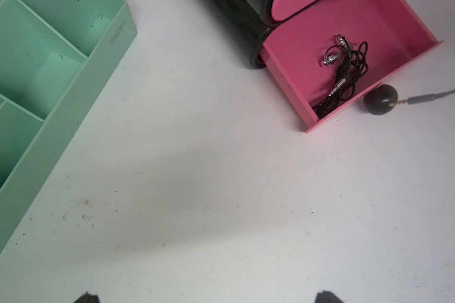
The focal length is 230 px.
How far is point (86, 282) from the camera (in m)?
0.232
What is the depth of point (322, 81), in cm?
27.4
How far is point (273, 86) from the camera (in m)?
0.283
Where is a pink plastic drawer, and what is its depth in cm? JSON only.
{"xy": [368, 14], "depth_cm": 28.7}
